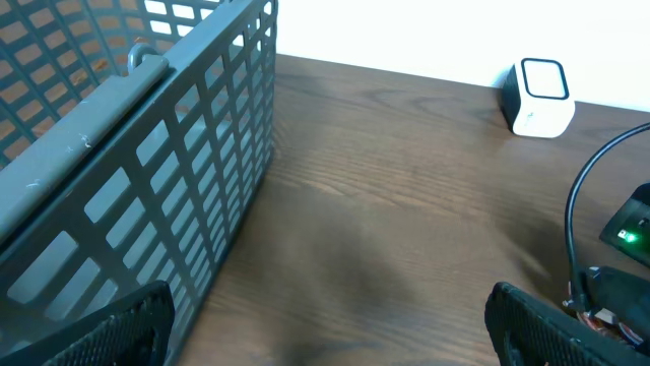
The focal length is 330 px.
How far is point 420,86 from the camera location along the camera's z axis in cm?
64.0

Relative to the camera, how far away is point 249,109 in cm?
30.4

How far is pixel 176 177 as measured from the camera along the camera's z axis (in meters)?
0.202

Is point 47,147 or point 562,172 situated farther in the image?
point 562,172

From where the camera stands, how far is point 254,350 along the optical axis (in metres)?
0.324

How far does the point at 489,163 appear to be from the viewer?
512 mm

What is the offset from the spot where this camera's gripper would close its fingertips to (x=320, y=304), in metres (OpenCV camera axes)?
(-0.007, 0.097, 0.262)

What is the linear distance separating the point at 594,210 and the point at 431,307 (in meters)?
0.299

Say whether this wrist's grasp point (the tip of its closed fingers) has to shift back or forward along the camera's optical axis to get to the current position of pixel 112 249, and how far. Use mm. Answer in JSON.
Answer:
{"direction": "forward", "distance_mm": 59}

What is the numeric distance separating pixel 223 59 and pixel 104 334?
0.620 feet

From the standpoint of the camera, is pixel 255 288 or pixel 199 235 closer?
pixel 199 235

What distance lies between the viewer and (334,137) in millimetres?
529

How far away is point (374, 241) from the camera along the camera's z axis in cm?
41.0

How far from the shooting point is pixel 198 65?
171mm

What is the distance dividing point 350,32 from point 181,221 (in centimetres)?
51.3

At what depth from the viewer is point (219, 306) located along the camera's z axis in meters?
0.349

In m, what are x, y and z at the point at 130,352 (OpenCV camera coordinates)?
(-0.048, 0.042, 0.080)

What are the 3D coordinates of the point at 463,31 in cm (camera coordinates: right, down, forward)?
(24.6, -27.5, 59.1)

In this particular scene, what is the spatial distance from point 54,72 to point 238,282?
13.30 inches

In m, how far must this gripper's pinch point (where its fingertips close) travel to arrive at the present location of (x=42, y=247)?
0.097

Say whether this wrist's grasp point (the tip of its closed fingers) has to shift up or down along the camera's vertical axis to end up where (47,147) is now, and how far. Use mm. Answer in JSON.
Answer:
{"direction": "up", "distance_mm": 45}

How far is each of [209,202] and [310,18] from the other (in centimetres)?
48.3

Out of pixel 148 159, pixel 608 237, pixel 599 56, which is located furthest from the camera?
pixel 599 56

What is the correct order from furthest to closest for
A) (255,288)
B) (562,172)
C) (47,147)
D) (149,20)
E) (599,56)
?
(599,56)
(562,172)
(149,20)
(255,288)
(47,147)

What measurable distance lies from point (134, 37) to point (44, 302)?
39.6cm

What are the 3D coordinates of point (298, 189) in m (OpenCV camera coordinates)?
(-0.040, 0.008, 0.456)

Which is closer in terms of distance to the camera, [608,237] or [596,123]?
[608,237]
